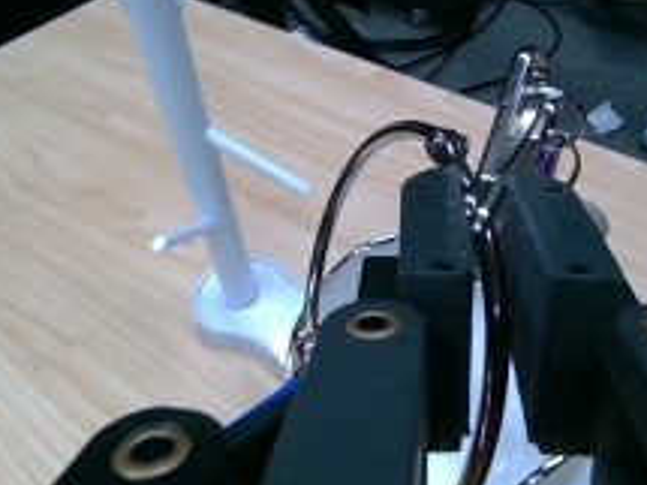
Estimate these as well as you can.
Is the distance from the camera to the spot at 636,242 smaller than the distance from the camera to the spot at 489,76? yes
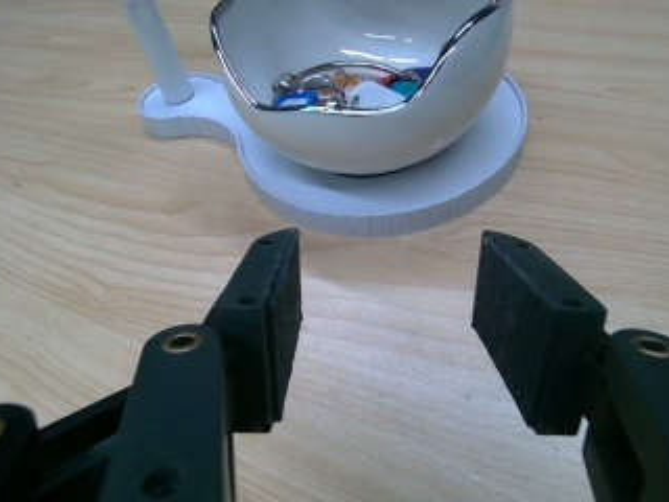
Is the distance from the camera to the spot at 504,358 smaller than the distance from the camera to the post seen at 155,49? yes
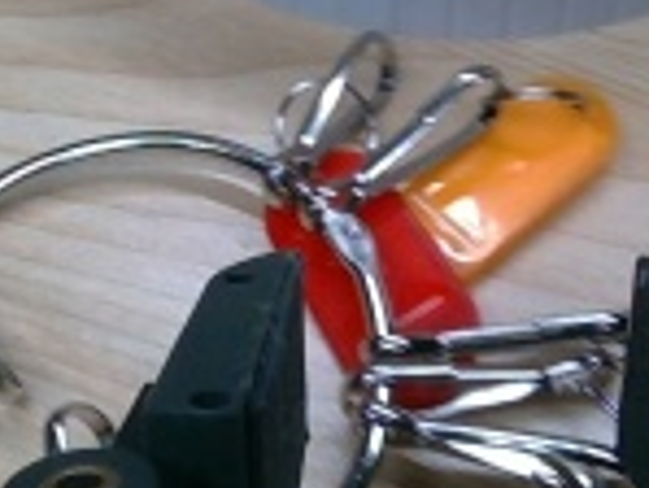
Is the distance from the camera to the key tags seen at 429,241 smaller than the distance from the camera to the spot at 215,455? no
